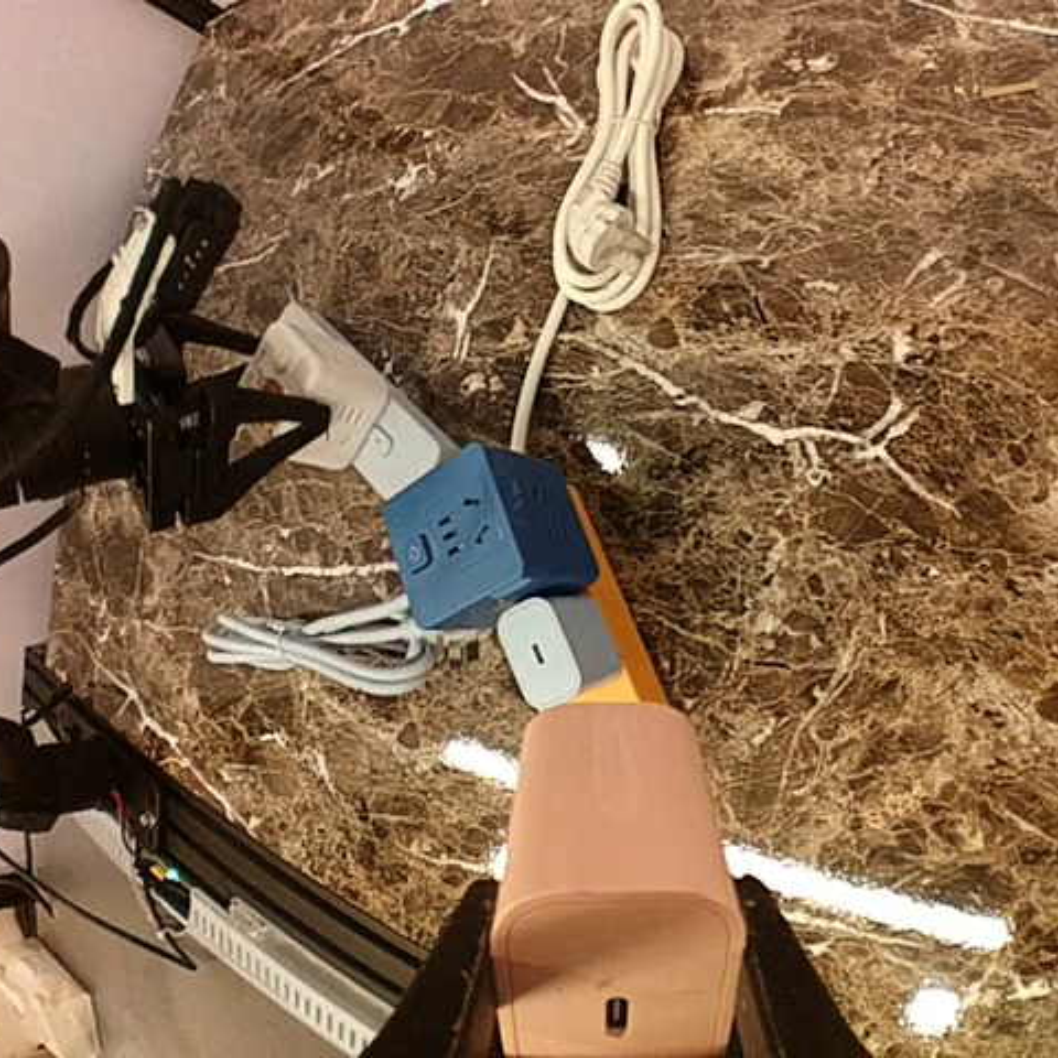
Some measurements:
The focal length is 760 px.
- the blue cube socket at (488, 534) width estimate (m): 0.08
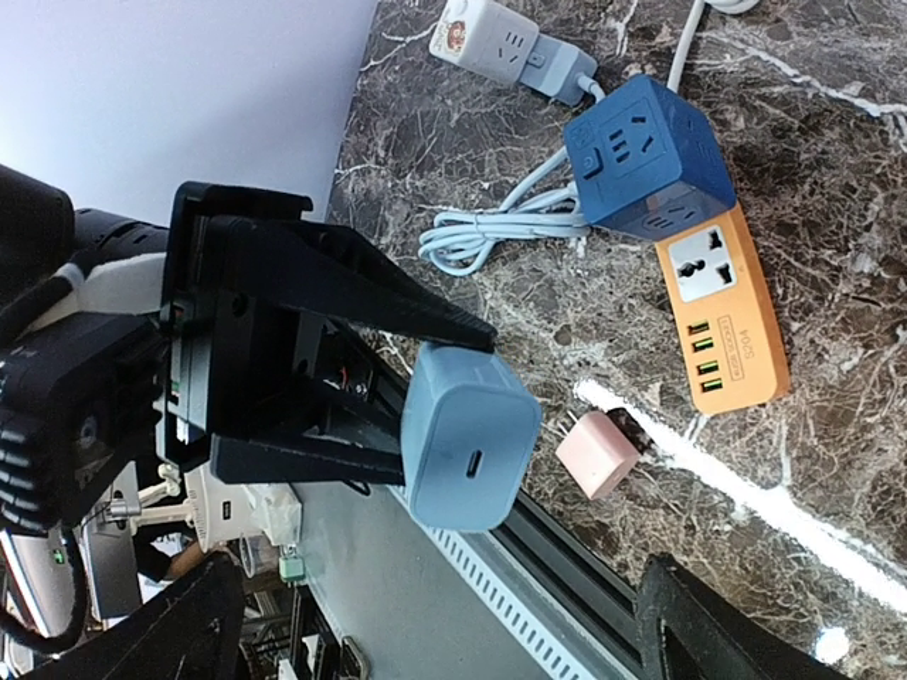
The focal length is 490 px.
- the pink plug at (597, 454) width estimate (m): 0.04
